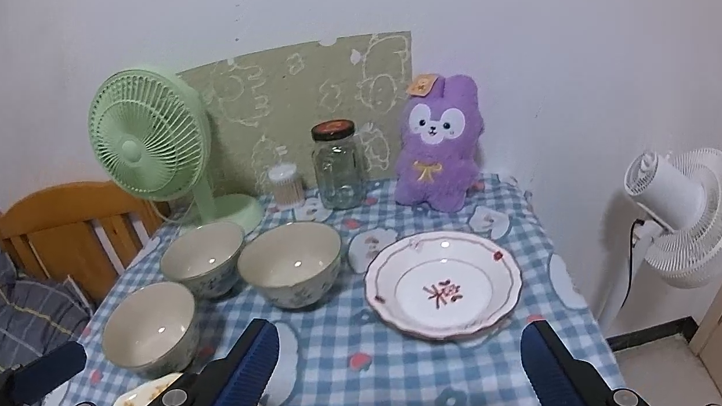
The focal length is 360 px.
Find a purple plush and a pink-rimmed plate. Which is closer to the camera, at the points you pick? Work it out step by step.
Purple plush: pixel (441, 124), depth ≈ 53.2 cm
Pink-rimmed plate: pixel (435, 285), depth ≈ 42.5 cm
Compare the depths: 42.5 < 53.2
Closer to the camera: pink-rimmed plate
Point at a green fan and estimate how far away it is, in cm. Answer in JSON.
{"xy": [148, 122], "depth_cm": 36.9}
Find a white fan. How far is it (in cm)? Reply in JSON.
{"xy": [696, 193], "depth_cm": 48.7}
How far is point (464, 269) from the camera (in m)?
0.440
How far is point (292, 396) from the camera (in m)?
0.311
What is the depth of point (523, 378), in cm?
30.7
